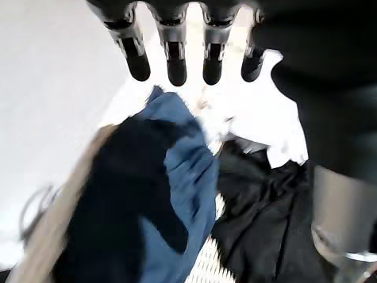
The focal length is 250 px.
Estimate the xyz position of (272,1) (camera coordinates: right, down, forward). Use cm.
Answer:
(1.8, -3.0, 5.5)

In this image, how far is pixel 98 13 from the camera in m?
0.089

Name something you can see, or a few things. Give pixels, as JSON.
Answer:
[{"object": "blue cloth", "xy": [159, 205]}]

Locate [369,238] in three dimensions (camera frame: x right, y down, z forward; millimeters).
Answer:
(65, 35, 90)

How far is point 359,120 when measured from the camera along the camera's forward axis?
0.060 metres

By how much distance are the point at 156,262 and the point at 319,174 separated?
0.174 meters

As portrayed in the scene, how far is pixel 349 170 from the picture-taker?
7.2 cm

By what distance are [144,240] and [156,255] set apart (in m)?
0.016

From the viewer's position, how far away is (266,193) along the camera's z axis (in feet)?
1.141

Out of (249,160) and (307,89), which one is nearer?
(307,89)

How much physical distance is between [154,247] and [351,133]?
193 mm

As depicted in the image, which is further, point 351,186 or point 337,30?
point 351,186

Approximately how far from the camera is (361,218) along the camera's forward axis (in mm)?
84

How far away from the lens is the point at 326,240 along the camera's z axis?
0.101 metres

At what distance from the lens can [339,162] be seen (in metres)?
0.071

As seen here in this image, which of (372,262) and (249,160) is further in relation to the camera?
(249,160)

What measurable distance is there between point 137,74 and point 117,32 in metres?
0.042

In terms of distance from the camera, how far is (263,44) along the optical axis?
0.066m
